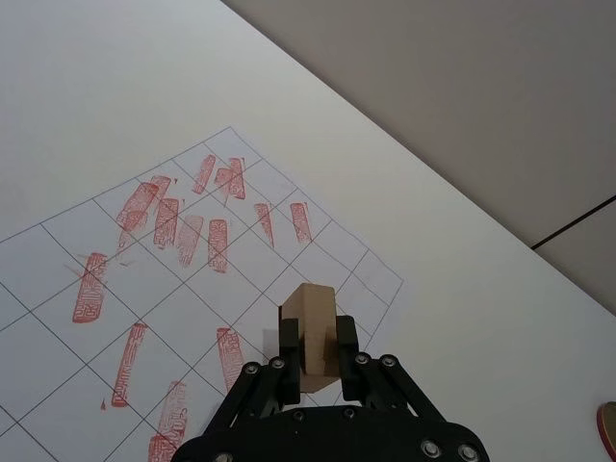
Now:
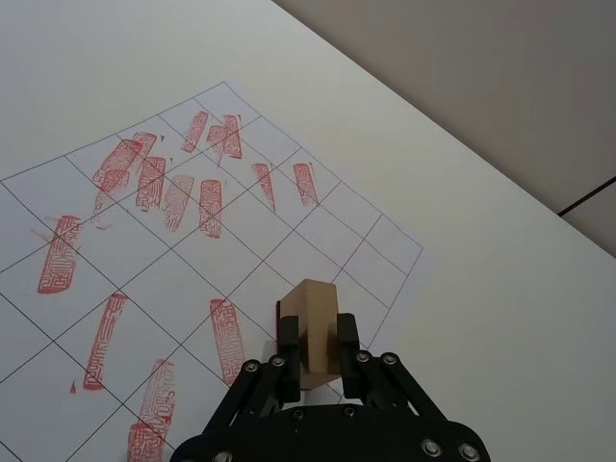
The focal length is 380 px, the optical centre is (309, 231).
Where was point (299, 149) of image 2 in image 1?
[296, 190]
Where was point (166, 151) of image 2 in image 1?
[178, 193]
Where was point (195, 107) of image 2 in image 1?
[204, 151]
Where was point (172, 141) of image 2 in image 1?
[184, 183]
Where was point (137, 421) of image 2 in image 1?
[155, 433]
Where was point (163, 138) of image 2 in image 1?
[176, 180]
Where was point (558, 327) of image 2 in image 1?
[523, 353]
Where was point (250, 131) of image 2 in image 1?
[252, 173]
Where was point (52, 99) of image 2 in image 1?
[81, 146]
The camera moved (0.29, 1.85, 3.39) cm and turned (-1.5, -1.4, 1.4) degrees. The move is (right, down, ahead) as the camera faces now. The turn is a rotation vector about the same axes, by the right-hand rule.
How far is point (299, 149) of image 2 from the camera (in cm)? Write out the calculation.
Same point in image 1: (296, 190)
Lens distortion: small
Without the rotation = (296, 190) rotated by (1.5, 1.4, -1.4) degrees = (304, 180)
Parallax in y = 180 - 149 = 31 px
Pixels from centre = 180 - 231 = -51 px
Depth = (focal length × move down - pixels from centre × move ahead) / parallax = (380 × 1.85 - (-51) × 3.39) / 31 = (703 - (-172.89)) / 31 = 875.89 / 31 = 28.3 cm
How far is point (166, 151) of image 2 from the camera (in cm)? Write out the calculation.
Same point in image 1: (178, 193)
Lens distortion: small
Without the rotation = (178, 193) rotated by (1.5, 1.4, -1.4) degrees = (187, 186)
Parallax in y = 186 - 151 = 35 px
Pixels from centre = 186 - 231 = -45 px
Depth = (focal length × move down - pixels from centre × move ahead) / parallax = (380 × 1.85 - (-45) × 3.39) / 35 = (703 - (-152.55)) / 35 = 855.55 / 35 = 24.4 cm
